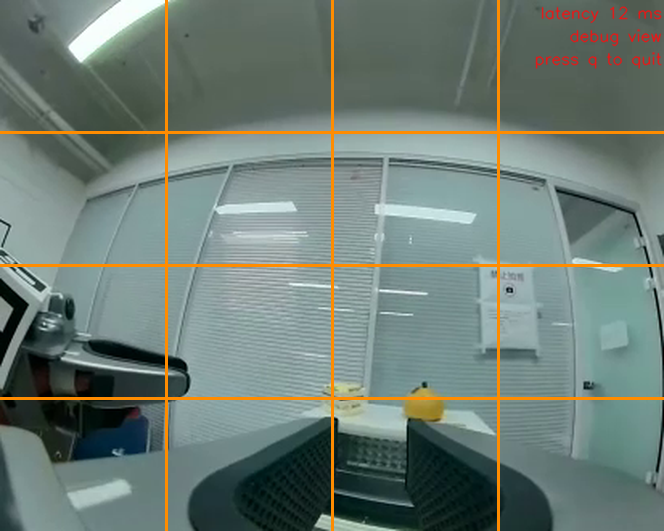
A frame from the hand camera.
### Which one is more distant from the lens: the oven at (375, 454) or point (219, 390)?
point (219, 390)

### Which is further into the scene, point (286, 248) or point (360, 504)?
point (286, 248)

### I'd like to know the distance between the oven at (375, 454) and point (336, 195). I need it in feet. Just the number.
4.2

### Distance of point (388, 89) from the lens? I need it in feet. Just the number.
5.8

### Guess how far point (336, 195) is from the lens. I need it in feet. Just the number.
4.7

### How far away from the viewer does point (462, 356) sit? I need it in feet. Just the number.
3.1

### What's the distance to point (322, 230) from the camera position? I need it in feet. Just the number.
4.4

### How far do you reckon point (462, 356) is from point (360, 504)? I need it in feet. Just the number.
2.6

